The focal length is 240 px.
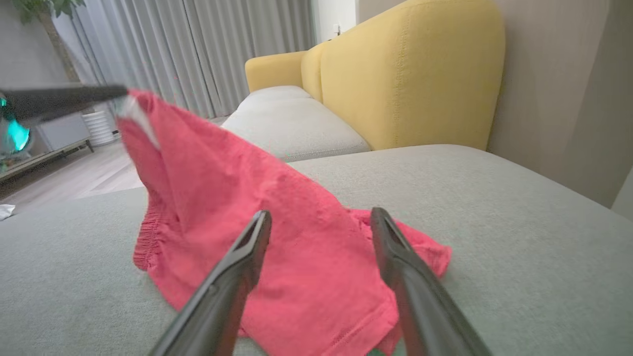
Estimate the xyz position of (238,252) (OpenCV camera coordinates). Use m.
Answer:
(-0.027, 0.019, 0.083)

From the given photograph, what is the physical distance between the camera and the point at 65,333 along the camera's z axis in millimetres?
204

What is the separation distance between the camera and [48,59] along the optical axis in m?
2.418

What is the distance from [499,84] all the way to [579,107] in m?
0.193

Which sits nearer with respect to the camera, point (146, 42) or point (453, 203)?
point (453, 203)

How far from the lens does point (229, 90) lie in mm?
3425

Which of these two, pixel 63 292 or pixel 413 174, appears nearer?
pixel 63 292

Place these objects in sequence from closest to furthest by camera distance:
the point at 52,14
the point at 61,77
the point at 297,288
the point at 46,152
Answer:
the point at 297,288 < the point at 46,152 < the point at 52,14 < the point at 61,77

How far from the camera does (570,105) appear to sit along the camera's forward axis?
0.468 metres

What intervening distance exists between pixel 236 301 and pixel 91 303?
25.9cm

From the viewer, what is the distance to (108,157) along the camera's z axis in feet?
7.433

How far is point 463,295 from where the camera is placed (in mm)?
200

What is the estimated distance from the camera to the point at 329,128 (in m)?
0.797

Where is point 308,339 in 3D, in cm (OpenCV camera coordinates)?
(-0.6, 10.1, 17.3)

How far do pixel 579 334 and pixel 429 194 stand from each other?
198mm

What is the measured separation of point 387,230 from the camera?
0.301ft

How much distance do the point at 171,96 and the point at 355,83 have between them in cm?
343.4
